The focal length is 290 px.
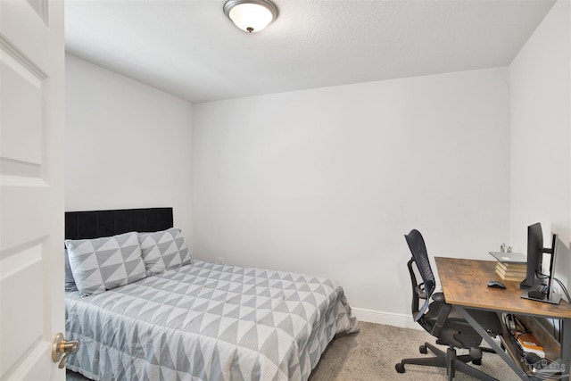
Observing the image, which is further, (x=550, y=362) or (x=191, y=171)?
(x=191, y=171)

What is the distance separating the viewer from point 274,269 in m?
3.51

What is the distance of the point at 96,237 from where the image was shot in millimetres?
2695

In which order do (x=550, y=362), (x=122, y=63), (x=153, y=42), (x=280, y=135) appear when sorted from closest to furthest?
(x=550, y=362), (x=153, y=42), (x=122, y=63), (x=280, y=135)

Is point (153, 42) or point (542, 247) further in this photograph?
point (153, 42)

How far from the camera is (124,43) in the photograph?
229cm

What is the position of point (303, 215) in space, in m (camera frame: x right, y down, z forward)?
(0.21, 0.29, 3.35)

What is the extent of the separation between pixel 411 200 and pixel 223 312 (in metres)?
2.05

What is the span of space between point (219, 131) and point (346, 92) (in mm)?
1679

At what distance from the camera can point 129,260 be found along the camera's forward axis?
101 inches

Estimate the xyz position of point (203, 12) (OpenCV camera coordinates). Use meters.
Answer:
(-0.52, -1.13, 1.87)

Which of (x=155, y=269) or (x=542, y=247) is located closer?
(x=542, y=247)

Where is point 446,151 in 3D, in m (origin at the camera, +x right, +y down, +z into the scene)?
(1.54, -0.37, 2.80)

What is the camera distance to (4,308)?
1.77ft

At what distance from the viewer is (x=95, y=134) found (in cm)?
276

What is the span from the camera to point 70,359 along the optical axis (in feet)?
7.02

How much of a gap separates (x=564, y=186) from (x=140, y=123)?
3.60 meters

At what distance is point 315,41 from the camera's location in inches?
87.7

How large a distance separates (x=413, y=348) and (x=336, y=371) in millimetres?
792

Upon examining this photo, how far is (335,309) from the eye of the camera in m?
2.62

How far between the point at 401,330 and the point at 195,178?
3.01 metres

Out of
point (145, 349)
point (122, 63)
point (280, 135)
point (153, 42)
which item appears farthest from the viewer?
point (280, 135)

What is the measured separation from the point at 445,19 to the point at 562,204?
1.35 meters
